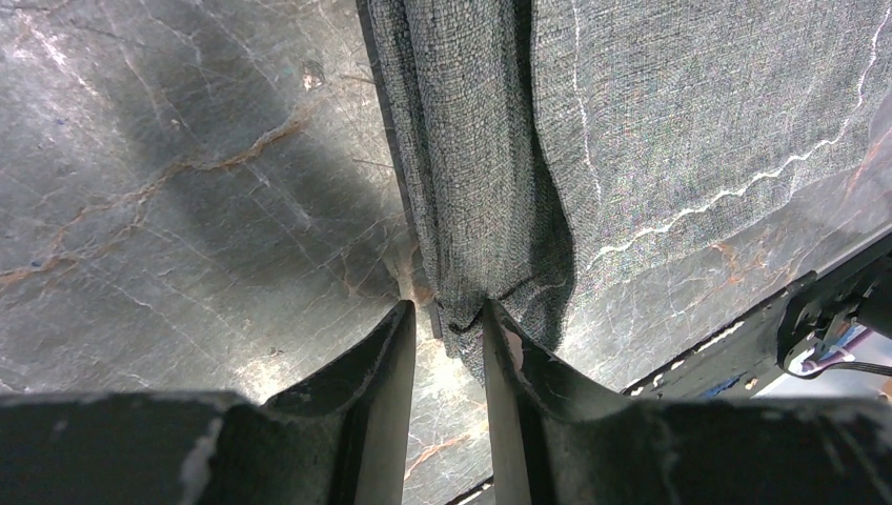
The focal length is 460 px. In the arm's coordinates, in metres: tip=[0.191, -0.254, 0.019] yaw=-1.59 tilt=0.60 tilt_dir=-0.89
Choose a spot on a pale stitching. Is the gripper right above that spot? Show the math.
Pale stitching: pixel (775, 173)
Going straight down, the gripper lands at: (444, 307)
Offset right in the image ≈ 0.172 m
Offset up in the image ≈ 0.019 m
Image right, in the arm's axes = (cos(yaw), sin(yaw)) = (cos(-1.59), sin(-1.59)) = (-0.019, -1.000)
Image up, in the arm's axes = (-sin(yaw), cos(yaw)) = (1.000, -0.019)
Move = offset right × image right + offset up × image up = 0.172 × (-0.019, -1.000) + 0.019 × (1.000, -0.019) = (0.016, -0.172) m
Target = tip + move = (0.191, -0.254) + (0.016, -0.172) = (0.207, -0.426) m
Length of the move = √(0.016² + (-0.172)²) = 0.173 m
Lined up (within 0.02 m)? 0.173 ≥ 0.02, so no
